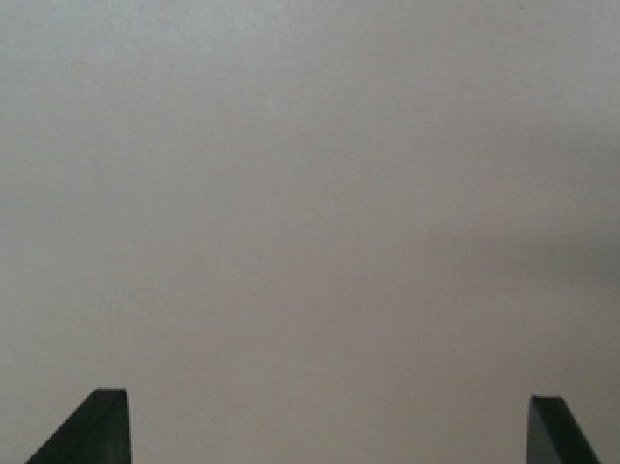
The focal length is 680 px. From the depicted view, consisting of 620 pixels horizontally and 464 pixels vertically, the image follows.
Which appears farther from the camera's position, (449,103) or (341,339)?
(341,339)

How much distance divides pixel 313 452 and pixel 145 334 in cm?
18.8

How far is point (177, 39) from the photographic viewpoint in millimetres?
565

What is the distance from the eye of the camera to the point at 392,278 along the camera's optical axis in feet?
1.949

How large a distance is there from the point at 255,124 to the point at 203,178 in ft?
0.217

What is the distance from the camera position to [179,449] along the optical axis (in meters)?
0.660

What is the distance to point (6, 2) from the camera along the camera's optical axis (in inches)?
22.64

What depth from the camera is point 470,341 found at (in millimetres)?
600

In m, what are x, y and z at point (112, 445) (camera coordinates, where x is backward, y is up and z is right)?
(-0.152, -0.045, -0.042)

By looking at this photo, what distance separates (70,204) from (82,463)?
1.668ft

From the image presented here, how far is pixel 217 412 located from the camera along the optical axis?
646mm

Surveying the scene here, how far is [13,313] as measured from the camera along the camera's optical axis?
646 mm

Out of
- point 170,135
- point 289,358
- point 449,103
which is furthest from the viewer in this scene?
point 289,358

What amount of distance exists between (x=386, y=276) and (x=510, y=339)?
12.4 cm

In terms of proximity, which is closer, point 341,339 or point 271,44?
point 271,44

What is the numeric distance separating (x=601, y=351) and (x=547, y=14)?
0.297m

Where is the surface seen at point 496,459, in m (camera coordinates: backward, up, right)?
(-0.624, -0.209, 0.172)

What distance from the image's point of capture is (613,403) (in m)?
0.598

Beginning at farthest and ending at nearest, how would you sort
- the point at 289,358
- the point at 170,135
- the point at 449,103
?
the point at 289,358 → the point at 170,135 → the point at 449,103

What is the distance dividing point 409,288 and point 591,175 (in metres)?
0.183

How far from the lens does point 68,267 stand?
0.628 meters

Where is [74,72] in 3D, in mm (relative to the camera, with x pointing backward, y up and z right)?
(-583, 136, -199)

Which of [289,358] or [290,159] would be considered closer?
[290,159]
